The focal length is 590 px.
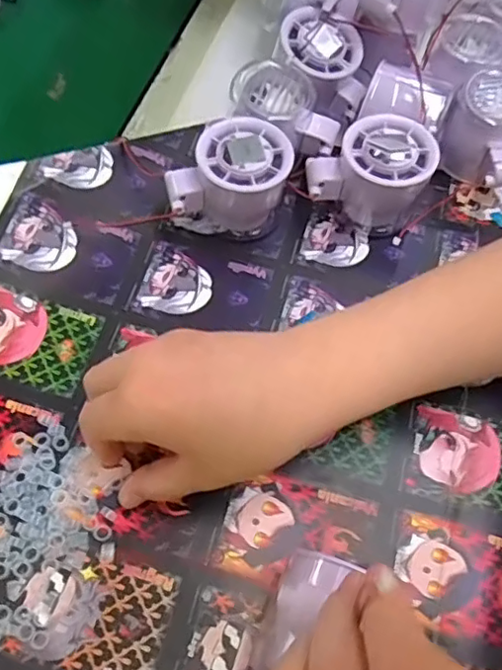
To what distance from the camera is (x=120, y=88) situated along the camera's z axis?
0.61 m

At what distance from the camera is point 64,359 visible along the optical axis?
0.35 m

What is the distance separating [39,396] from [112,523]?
0.09m

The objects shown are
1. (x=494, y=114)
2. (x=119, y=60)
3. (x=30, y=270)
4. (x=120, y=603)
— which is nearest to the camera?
(x=120, y=603)

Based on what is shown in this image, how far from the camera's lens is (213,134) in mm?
375

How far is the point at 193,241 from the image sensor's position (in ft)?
1.31

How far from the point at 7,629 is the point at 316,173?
1.050ft

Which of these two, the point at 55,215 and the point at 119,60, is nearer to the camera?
the point at 55,215

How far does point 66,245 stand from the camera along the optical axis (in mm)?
380

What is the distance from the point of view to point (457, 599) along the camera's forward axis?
0.30m

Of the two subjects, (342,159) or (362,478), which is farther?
(342,159)

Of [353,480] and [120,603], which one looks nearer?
[120,603]

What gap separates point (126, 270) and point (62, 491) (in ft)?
0.49

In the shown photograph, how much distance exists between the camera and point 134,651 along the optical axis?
10.82 inches

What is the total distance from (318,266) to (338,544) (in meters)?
0.18

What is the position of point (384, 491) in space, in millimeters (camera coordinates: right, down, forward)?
(74, 87, 325)

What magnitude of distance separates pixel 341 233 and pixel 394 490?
17.9 cm

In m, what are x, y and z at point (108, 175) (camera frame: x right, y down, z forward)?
(-0.099, -0.109, 0.408)

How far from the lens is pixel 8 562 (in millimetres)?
286

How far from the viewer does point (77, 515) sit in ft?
0.99

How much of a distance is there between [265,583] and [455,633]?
3.77 inches

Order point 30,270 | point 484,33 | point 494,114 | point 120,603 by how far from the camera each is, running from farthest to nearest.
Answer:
1. point 484,33
2. point 494,114
3. point 30,270
4. point 120,603

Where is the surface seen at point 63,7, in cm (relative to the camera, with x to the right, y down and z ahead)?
(-16.9, -29.3, 54.1)
